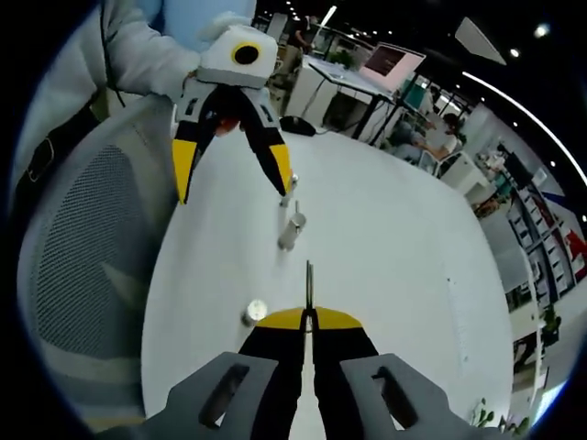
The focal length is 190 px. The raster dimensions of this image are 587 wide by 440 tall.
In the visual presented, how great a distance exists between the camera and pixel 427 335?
0.869 feet

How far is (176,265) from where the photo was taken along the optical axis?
208 mm

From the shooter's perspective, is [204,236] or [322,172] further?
[322,172]

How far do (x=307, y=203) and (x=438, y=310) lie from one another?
357mm

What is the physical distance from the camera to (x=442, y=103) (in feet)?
11.646

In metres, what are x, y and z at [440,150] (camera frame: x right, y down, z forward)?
(1.471, -0.779, 1.604)

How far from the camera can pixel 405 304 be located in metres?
0.290

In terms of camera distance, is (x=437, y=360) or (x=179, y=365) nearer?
(x=179, y=365)

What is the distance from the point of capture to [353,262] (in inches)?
12.09

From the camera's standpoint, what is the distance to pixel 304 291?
0.822ft

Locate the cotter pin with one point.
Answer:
(310,286)

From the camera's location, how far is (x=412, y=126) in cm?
204.8

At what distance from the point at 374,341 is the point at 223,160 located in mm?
411

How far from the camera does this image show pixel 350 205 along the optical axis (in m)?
0.386

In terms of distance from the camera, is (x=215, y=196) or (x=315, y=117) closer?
(x=215, y=196)

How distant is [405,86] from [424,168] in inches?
37.42

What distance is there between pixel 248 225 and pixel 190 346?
19.1 centimetres

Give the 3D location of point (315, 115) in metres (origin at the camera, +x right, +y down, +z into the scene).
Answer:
(0.121, -1.098, 1.773)
